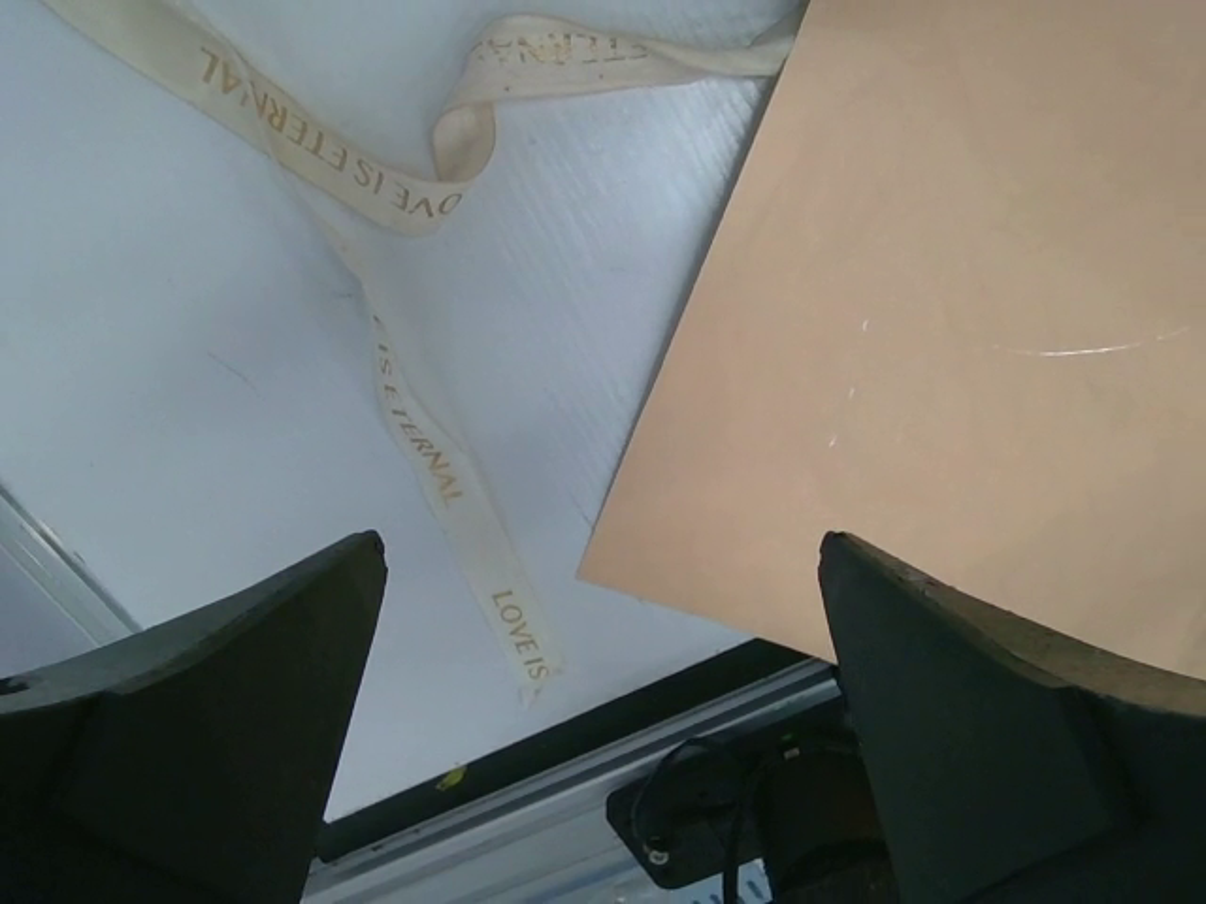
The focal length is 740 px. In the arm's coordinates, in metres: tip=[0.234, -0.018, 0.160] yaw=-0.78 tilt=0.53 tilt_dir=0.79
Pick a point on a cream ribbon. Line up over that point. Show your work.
Cream ribbon: at (530, 55)
Where the gripper would land: (607, 374)
Offset right in the image: about -0.023 m
Offset up in the image: about 0.108 m
Image right, in the arm's axes = (cos(yaw), sin(yaw)) = (cos(-0.78), sin(-0.78)) = (0.711, -0.703)
Image up, in the arm's axes = (-sin(yaw), cos(yaw)) = (0.703, 0.711)
Move = offset right * image right + offset up * image up = -0.023 * (0.711, -0.703) + 0.108 * (0.703, 0.711) = (0.060, 0.093) m
Goal = tip + move = (0.234, -0.018) + (0.060, 0.093) = (0.294, 0.075) m
Distance to move = sqrt(0.060^2 + 0.093^2) = 0.111 m
Lined up to begin with (within 0.02 m)? 0.111 >= 0.02, so no
